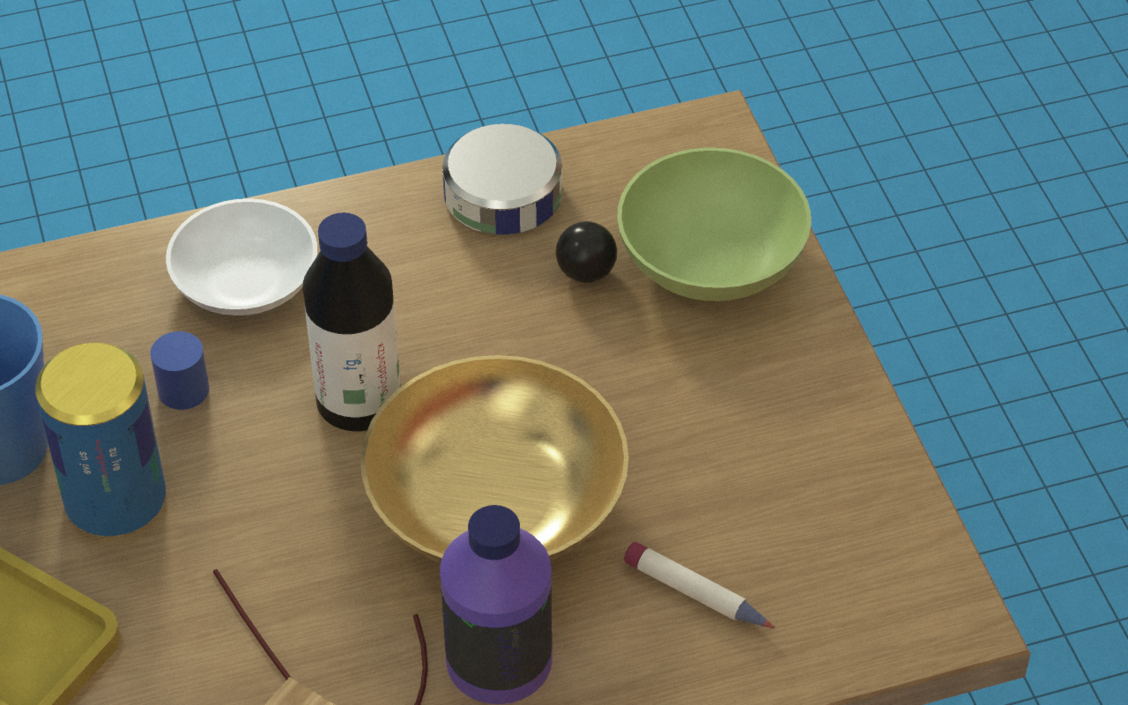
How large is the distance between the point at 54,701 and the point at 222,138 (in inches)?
50.31

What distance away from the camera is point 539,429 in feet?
5.492

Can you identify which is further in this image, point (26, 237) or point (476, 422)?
point (26, 237)

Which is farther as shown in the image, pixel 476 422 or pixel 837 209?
pixel 837 209

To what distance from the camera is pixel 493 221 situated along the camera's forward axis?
5.869ft

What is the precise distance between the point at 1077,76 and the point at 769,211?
43.32 inches

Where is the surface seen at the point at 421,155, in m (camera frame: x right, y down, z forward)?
(-0.152, -0.210, 2.716)

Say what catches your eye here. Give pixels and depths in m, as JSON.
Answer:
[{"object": "cylinder", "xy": [180, 370], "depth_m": 1.671}]

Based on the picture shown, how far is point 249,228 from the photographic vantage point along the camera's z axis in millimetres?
1795

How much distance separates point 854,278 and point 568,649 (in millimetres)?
1097

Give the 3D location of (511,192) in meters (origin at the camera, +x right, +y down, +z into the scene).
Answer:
(-0.037, -0.112, 1.784)

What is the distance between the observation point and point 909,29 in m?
2.844

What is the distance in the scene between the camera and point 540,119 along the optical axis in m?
2.752

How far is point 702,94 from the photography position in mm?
2776

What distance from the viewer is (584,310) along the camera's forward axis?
175.8 cm

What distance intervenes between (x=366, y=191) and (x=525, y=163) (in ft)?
0.397

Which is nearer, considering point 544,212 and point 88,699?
point 88,699

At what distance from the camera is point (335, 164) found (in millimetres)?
2708
